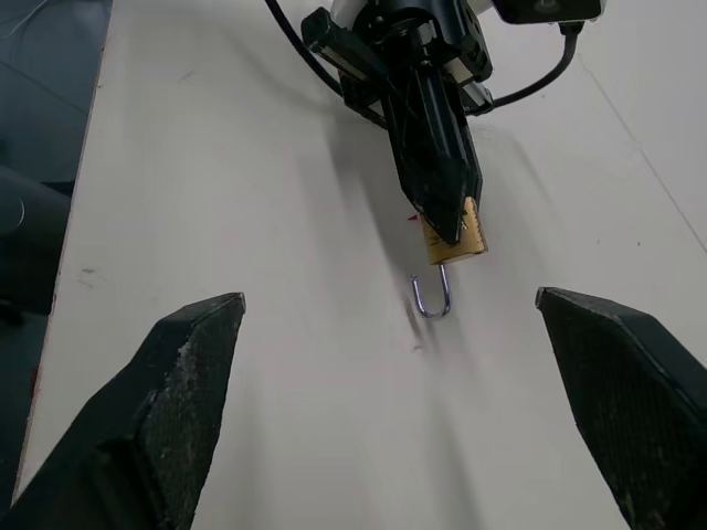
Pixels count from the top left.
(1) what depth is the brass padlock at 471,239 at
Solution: 7.1 in
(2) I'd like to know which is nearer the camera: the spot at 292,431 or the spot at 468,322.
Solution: the spot at 292,431
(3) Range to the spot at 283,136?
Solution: 9.5 in
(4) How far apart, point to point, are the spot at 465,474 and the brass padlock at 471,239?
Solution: 3.8 in
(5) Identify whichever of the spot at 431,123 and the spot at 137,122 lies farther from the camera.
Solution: the spot at 137,122
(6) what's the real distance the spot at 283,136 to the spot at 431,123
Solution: 3.6 in
